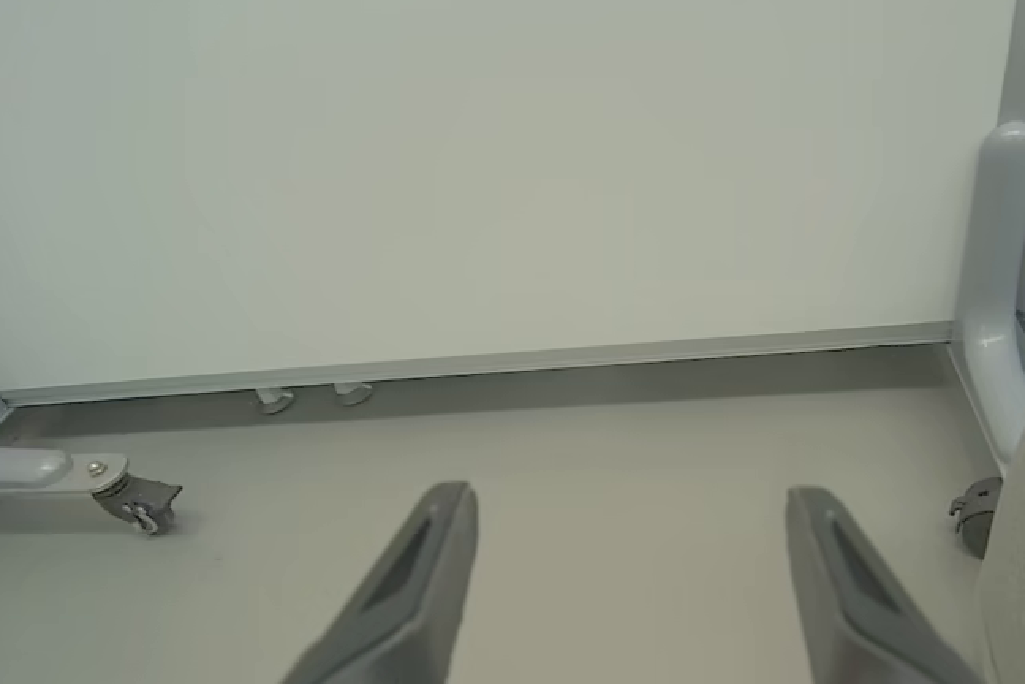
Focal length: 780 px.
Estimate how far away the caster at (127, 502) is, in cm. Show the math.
Actual span ≈ 6.9 cm
Edge pixels: (94, 494), (172, 513)
Apparent span = sqrt((172 - 94)^2 + (513 - 494)^2) = 80 px
Depth = focal length * actual span / apparent span = 780 * 6.9 / 80 = 67.3 cm
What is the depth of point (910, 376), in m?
0.686
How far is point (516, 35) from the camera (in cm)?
51.6
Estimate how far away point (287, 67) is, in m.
0.543
